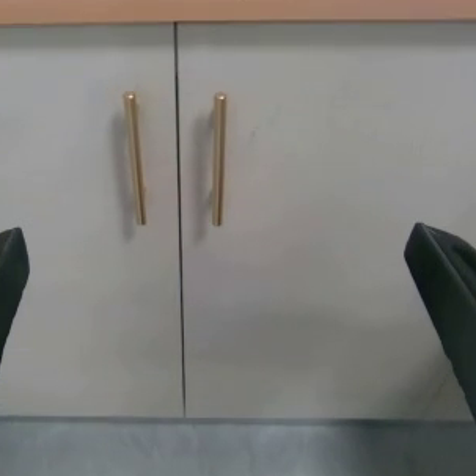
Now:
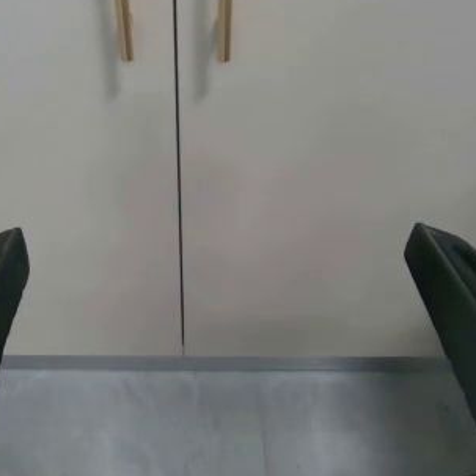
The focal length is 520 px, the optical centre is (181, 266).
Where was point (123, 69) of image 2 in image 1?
[137, 226]
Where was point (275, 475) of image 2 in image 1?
out of view
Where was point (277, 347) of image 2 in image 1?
[265, 410]
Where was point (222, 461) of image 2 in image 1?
out of view
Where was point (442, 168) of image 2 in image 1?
[397, 286]
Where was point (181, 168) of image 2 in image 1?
[183, 285]
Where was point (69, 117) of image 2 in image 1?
[93, 251]
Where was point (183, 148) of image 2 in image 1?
[184, 272]
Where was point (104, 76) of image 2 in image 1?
[122, 225]
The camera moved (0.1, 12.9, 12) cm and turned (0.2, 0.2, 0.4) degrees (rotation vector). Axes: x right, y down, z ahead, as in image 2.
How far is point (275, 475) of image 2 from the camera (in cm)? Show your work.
Same point in image 1: out of view, so can't triangulate
Estimated depth ~ 76.4 cm
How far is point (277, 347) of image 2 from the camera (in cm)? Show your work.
Same point in image 1: (265, 410)
Lens distortion: small
Corrected for the turn = (265, 410) rotated by (-0.2, -0.2, -0.4) degrees = (264, 411)
Parallax in y = 411 - 347 = 64 px
Pixels from centre = 411 - 266 = 145 px
Depth = (focal length * move down - pixels from centre * move ahead) / parallax = (520 * 12.9 - 145 * 12) / 64 = (6708 - 1740) / 64 = 4968 / 64 = 77.6 cm
